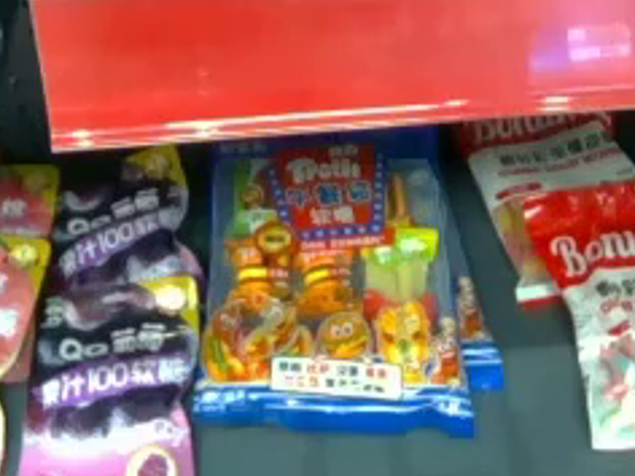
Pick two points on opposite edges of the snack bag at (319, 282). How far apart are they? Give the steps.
Actual size ~ 14.3 cm
Edges: (213, 282), (453, 282)
Apparent size = 453 - 213 = 240 px
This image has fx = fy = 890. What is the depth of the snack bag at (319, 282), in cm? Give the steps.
Depth = focal length * actual size / apparent size = 890 * 14.3 / 240 = 53.0 cm
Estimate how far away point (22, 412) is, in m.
0.522
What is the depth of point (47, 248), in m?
0.570
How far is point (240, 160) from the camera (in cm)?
59.1
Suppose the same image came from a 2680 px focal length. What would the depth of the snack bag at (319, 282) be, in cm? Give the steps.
Depth = focal length * actual size / apparent size = 2680 * 14.3 / 240 = 159.7 cm
